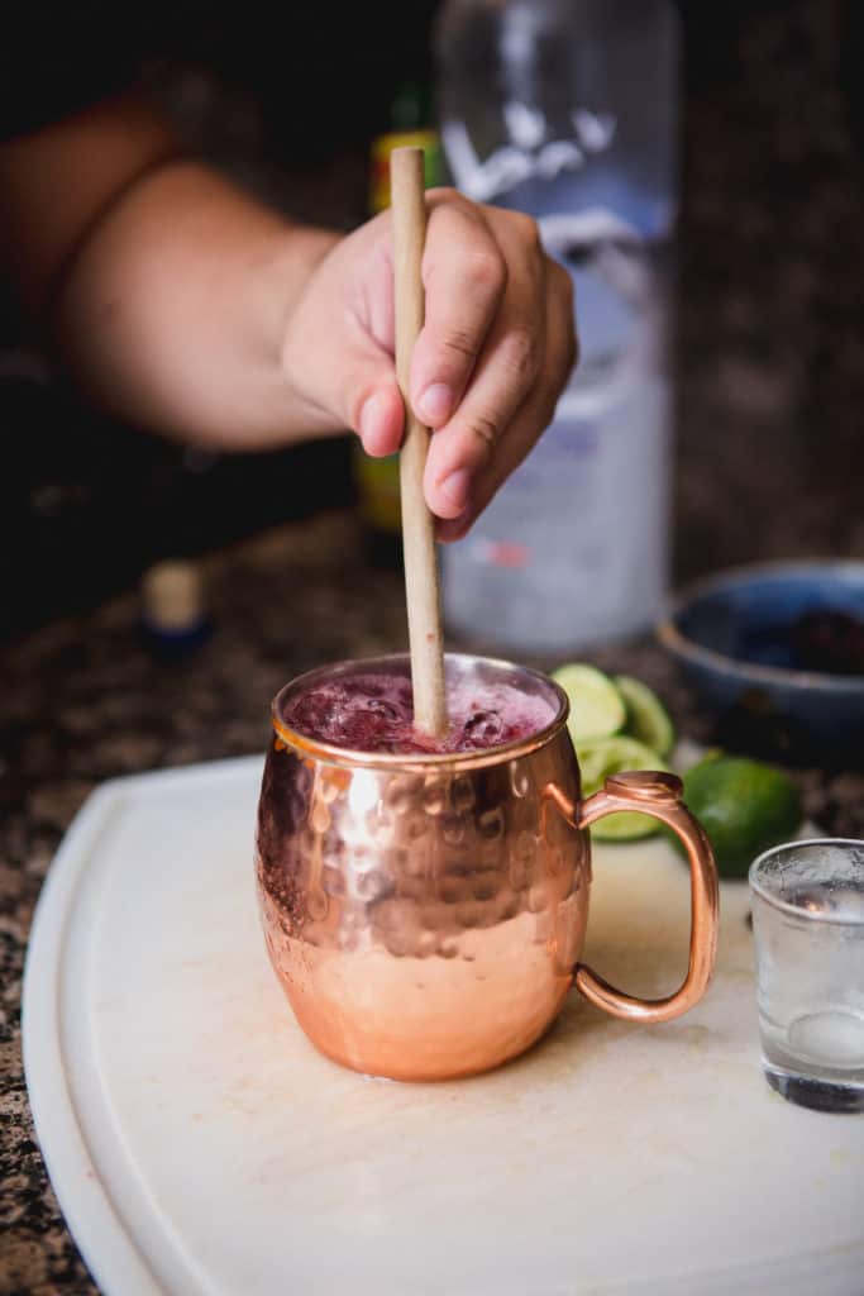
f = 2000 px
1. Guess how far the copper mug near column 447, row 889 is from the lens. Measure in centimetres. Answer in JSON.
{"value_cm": 55.5}
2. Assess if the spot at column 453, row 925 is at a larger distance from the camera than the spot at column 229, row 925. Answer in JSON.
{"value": false}
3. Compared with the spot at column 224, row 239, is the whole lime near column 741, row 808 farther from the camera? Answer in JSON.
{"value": false}
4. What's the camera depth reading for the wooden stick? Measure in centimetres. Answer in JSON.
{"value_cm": 59.9}
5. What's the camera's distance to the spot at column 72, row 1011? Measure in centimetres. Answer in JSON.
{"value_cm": 62.9}
